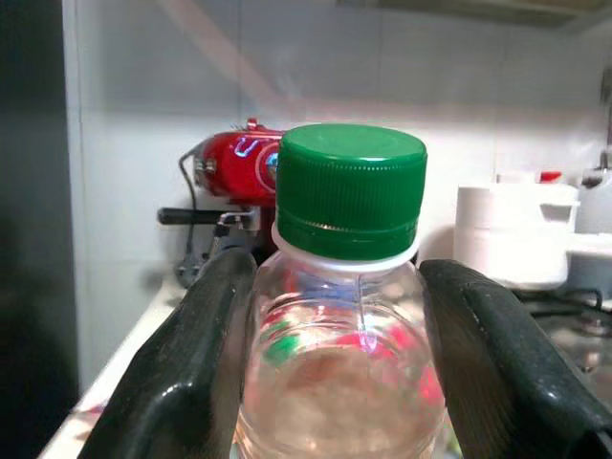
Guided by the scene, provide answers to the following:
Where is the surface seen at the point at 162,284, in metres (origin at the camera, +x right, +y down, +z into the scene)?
(-0.291, 0.109, 0.761)

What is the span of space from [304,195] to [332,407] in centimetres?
5.3

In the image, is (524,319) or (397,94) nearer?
(524,319)

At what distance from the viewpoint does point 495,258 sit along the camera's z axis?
25.18 inches

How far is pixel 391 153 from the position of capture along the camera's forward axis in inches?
2.71

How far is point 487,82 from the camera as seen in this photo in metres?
0.862

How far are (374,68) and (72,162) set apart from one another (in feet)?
2.065

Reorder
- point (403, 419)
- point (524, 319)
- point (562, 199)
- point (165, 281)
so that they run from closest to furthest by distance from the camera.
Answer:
point (524, 319), point (403, 419), point (562, 199), point (165, 281)

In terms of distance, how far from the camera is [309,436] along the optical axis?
0.311ft

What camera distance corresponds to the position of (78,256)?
2.391ft

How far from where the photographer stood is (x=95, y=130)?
0.719m

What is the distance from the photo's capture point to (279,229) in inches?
3.26

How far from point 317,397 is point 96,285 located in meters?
0.773

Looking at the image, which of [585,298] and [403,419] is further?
[585,298]

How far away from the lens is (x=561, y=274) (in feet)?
2.043

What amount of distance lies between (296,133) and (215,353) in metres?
0.045

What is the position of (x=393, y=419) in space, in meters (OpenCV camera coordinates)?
(0.019, 0.045, 0.091)

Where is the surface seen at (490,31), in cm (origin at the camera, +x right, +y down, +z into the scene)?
(39.6, -43.6, 85.2)

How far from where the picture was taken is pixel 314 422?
94 mm

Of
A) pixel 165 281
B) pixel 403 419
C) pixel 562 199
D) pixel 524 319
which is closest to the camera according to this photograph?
pixel 524 319

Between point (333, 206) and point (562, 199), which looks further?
point (562, 199)

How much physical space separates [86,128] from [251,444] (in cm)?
77.2

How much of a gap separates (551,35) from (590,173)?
34.2cm
